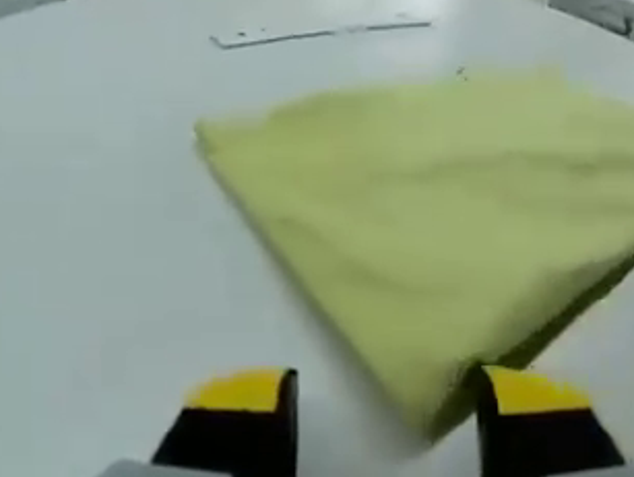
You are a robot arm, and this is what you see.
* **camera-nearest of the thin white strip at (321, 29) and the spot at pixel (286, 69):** the spot at pixel (286, 69)
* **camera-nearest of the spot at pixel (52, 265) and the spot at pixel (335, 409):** the spot at pixel (335, 409)
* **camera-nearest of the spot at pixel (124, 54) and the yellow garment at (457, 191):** the yellow garment at (457, 191)
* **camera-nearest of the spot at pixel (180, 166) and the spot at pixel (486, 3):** the spot at pixel (180, 166)
